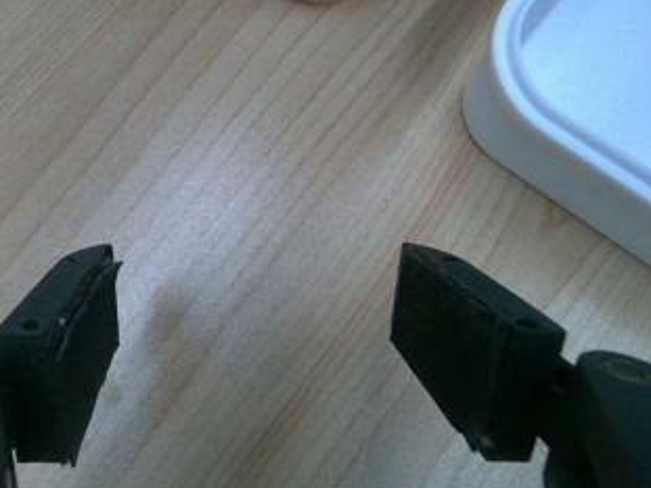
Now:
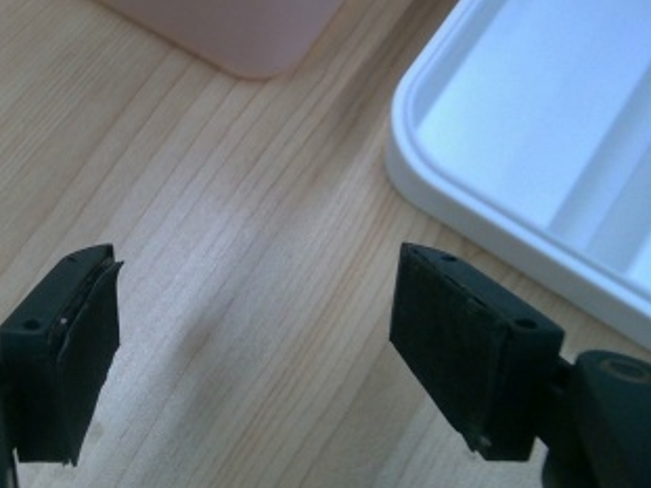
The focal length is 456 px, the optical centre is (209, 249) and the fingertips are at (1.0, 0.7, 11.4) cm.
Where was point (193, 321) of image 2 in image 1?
[231, 277]
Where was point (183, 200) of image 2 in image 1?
[225, 137]
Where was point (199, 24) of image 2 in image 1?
out of view
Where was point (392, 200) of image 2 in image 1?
[468, 152]
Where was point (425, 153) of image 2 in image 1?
[528, 82]
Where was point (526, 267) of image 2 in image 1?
[627, 234]
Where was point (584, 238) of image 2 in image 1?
out of view
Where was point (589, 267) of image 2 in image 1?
out of view
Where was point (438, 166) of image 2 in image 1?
[542, 100]
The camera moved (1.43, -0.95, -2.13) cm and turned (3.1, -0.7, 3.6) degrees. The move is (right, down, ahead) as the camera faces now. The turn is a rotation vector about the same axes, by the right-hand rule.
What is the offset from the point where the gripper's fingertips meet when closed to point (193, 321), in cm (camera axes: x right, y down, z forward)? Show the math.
Match in image 1: (231, 277)
Lens distortion: small
Corrected for the turn = (231, 277) rotated by (-3.1, 0.7, -3.6) degrees = (239, 300)
Shift in x = 239 − 193 = 46 px
Pixels from centre = 239 − 209 = 30 px
Depth = (focal length × move right − pixels from centre × move ahead) ÷ shift = (456 × 1.43 − 30 × (-2.13)) ÷ 46 = (652.08 − (-63.9)) ÷ 46 = 715.98 ÷ 46 = 15.6 cm
Right of the camera = (x − centre x) × depth ÷ focal length = (193 − 209) × 15.6 ÷ 456 = -0.5 cm
Down from the camera = (y − centre y) × depth ÷ focal length = (321 − 249) × 15.6 ÷ 456 = 2.5 cm
Offset = (right, down, depth) − fingertips = (-0.5, 2.5, 15.6) − (1.0, 0.7, 11.4) = (-1.5, 1.8, 4.2) cm
If I closed now, would that point be between the fingertips? no
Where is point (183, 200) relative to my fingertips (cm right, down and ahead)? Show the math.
Match in image 1: (225, 137)
Lens distortion: small
Corrected for the turn = (225, 137) rotated by (-3.1, 0.7, -3.6) degrees = (224, 162)
Shift in x = 224 − 183 = 41 px
Pixels from centre = 224 − 209 = 15 px
Depth = (focal length × move right − pixels from centre × move ahead) ÷ shift = (456 × 1.43 − 15 × (-2.13)) ÷ 41 = (652.08 − (-31.95)) ÷ 41 = 684.03 ÷ 41 = 16.7 cm
Right of the camera = (x − centre x) × depth ÷ focal length = (183 − 209) × 16.7 ÷ 456 = -1.0 cm
Down from the camera = (y − centre y) × depth ÷ focal length = (200 − 249) × 16.7 ÷ 456 = -1.8 cm
Offset = (right, down, depth) − fingertips = (-1.0, -1.8, 16.7) − (1.0, 0.7, 11.4) = (-2.0, -2.5, 5.3) cm
If I closed now, would that point be between the fingertips? no
